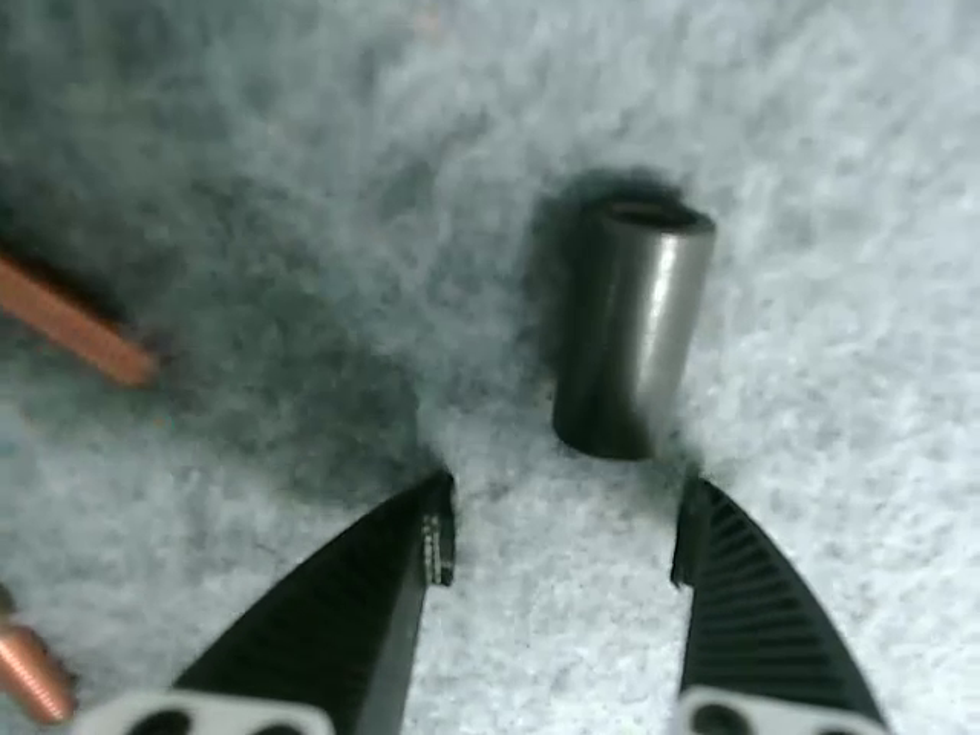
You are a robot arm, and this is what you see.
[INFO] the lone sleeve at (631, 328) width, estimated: 19 mm
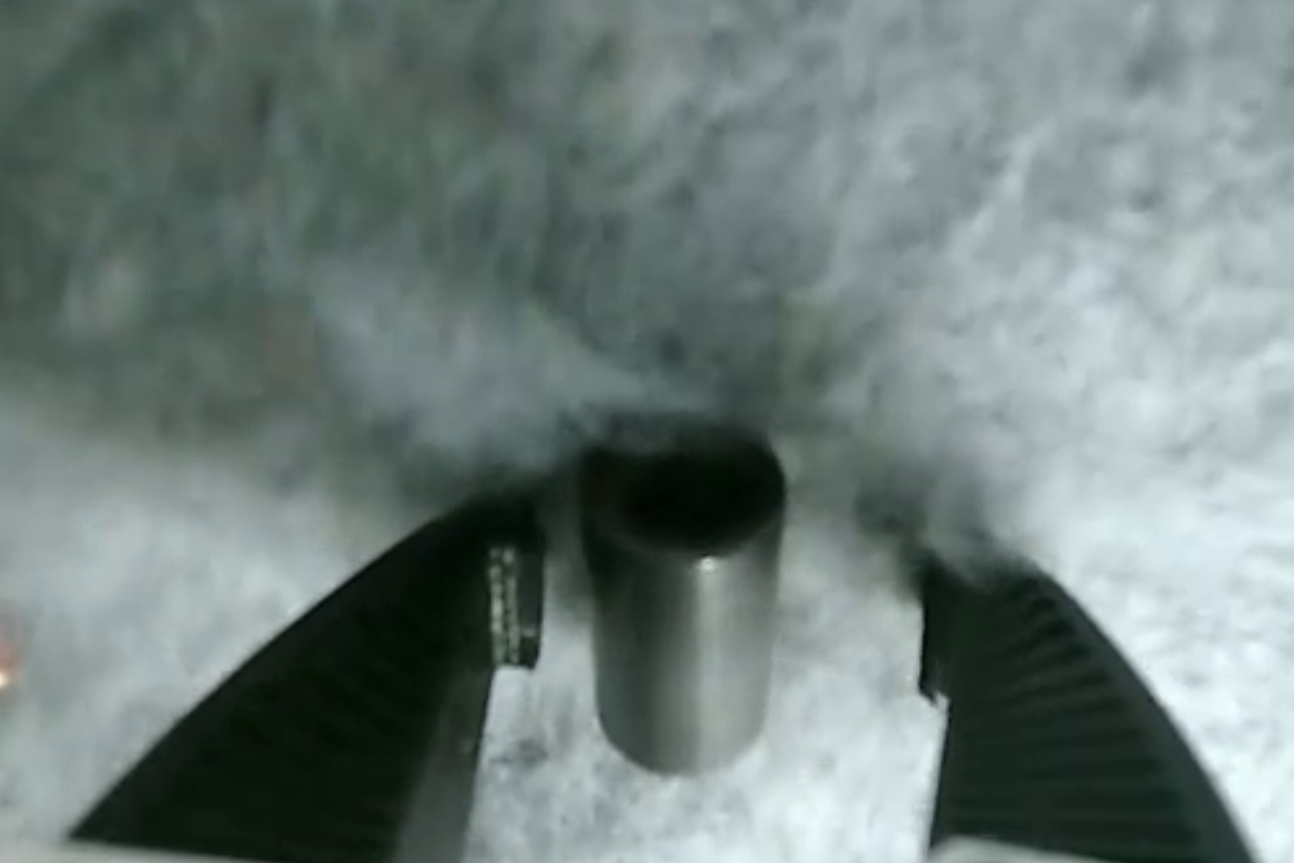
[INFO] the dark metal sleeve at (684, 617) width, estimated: 17 mm
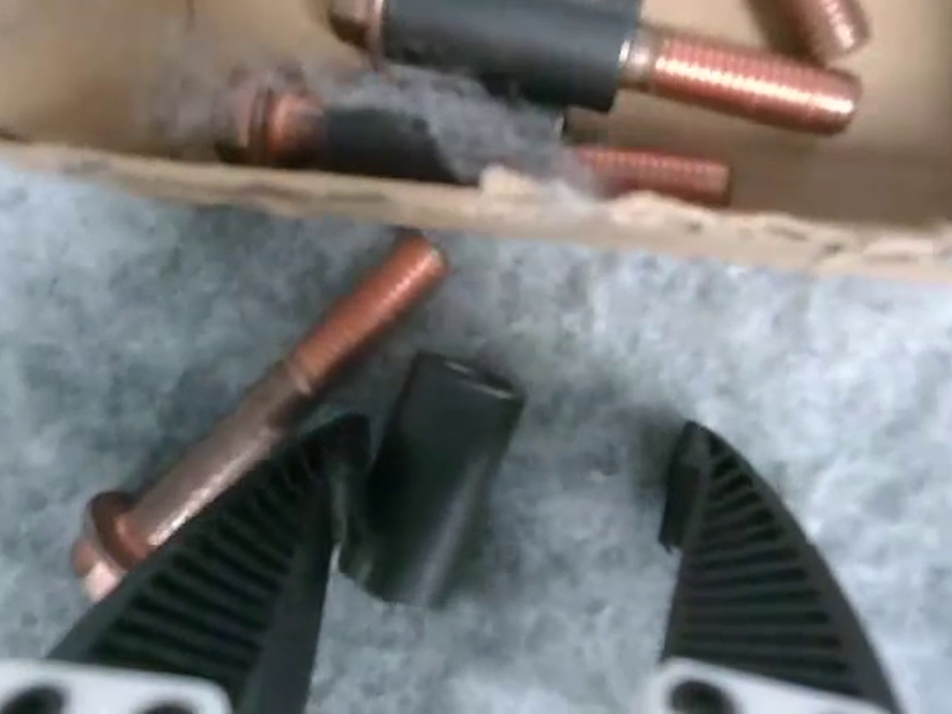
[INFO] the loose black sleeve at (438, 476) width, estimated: 17 mm
